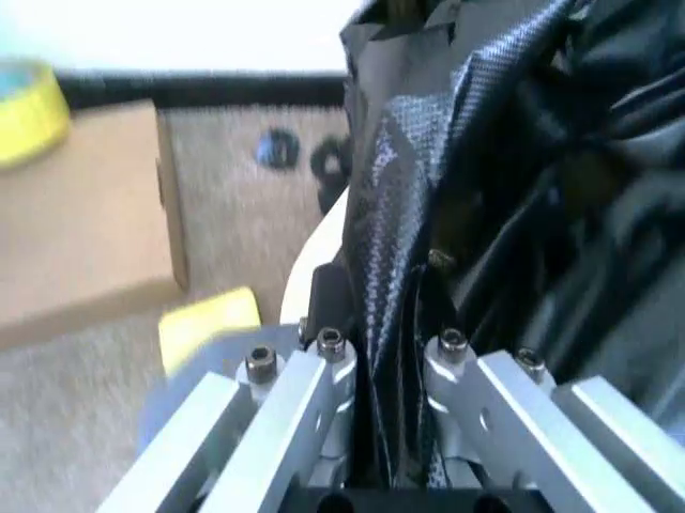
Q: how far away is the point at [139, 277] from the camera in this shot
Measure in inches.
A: 14.8 in.
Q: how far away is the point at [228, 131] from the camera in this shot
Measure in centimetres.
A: 50.9 cm.
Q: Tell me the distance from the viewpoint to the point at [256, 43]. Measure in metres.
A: 0.445 m.
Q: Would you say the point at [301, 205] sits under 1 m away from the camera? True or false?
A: True.
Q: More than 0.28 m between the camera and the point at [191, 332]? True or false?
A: True.
